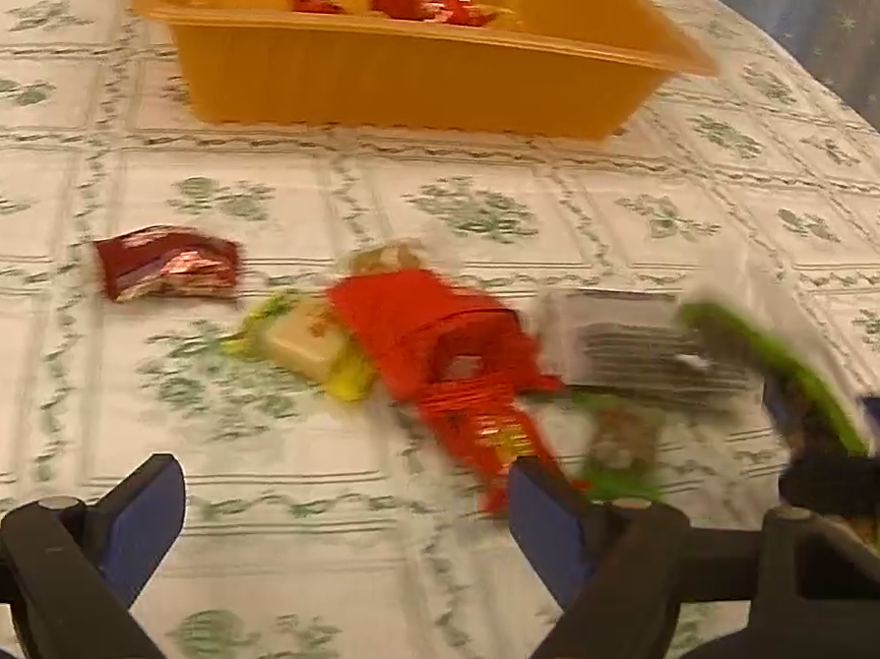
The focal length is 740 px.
Which of the dark red packet @ (151, 260) and the orange tray is at the front, depth-wise?
dark red packet

how far the dark red packet @ (151, 260) from the orange tray @ (572, 51)
Give it in centimetres. A rough figure will do. Digits only.
19

Measure longest side of the dark red packet @ (151, 260). Give it in centimetres. A rough figure will do. Digits only.
5

